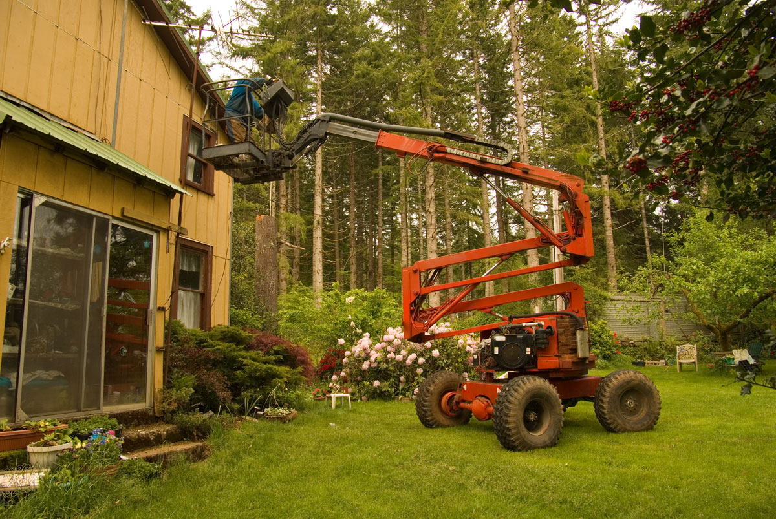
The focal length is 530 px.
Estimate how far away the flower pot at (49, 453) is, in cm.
440.6
